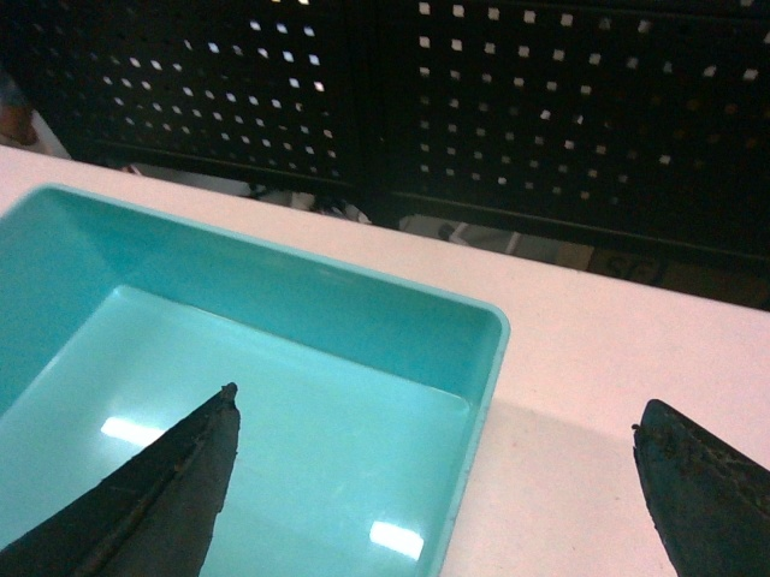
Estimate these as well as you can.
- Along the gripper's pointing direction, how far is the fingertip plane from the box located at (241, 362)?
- 8 in or so.
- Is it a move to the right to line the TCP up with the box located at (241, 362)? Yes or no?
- no
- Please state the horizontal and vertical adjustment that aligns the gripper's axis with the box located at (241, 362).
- You'd move 5 in left and 6 in down.
